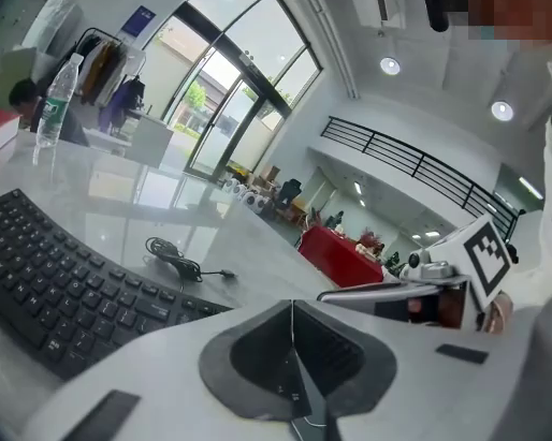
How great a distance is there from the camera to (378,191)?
4062 millimetres

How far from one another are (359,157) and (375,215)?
11.385 feet

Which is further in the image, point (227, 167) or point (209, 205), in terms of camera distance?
point (227, 167)

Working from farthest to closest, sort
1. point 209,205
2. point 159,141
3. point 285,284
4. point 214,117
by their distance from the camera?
point 214,117
point 159,141
point 209,205
point 285,284

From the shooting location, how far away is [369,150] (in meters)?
3.561

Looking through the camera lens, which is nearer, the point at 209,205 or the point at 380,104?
the point at 209,205

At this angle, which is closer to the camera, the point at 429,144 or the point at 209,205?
the point at 209,205

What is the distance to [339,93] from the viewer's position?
3855 mm

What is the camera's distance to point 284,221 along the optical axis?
4.425 meters

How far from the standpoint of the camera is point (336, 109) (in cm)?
414.5

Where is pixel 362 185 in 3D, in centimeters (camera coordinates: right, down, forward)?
(266.9, -110.3, 451.6)

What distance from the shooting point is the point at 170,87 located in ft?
6.493

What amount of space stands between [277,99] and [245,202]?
2.585 metres

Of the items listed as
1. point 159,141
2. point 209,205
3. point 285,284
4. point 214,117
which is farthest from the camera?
point 214,117

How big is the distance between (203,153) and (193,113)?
0.829 meters

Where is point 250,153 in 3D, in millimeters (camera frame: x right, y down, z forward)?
(-639, -1640, 3804)

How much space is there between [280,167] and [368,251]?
3.512 m

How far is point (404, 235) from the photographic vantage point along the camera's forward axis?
5.626 meters

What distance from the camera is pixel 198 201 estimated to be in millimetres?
486

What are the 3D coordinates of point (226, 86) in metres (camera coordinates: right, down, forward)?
(-1.021, -2.587, 2.539)

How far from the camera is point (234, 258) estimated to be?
0.332 m

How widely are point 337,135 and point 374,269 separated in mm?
4213

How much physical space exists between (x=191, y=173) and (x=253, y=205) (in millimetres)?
1500
